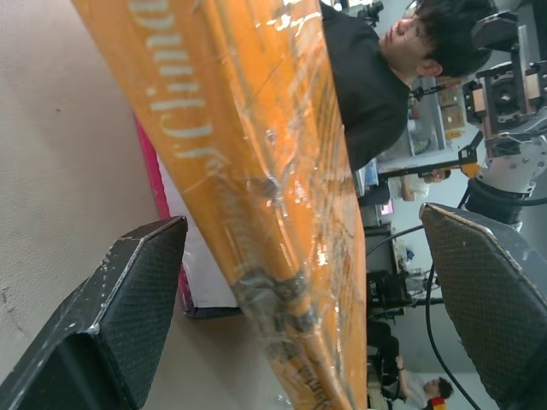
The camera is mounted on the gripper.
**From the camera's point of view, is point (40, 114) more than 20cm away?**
no

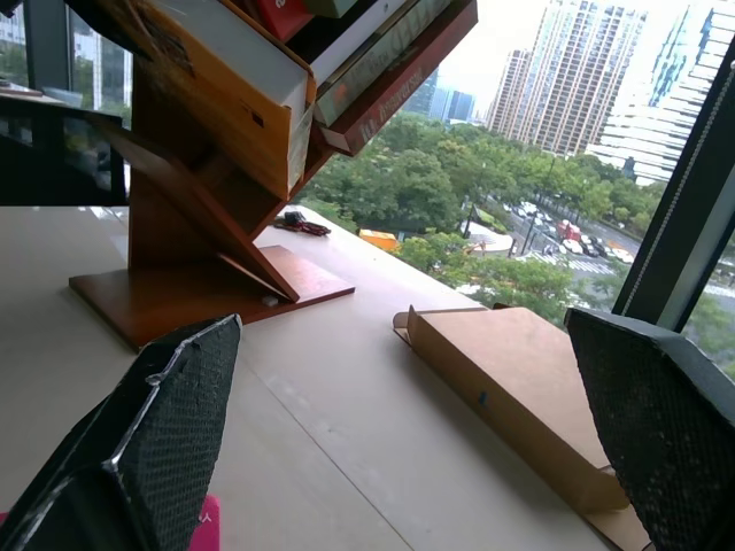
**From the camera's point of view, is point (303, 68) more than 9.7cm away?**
yes

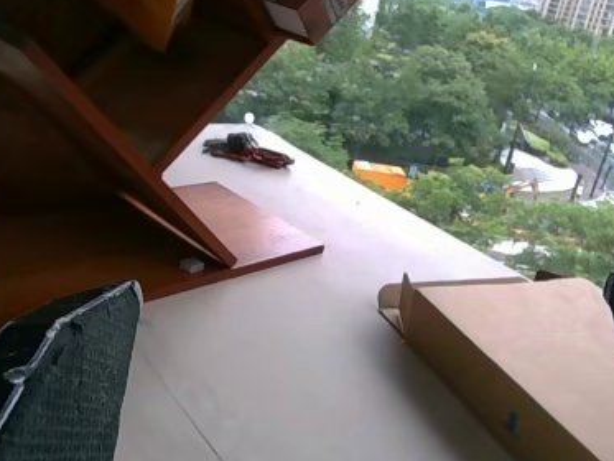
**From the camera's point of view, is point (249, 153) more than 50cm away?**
yes

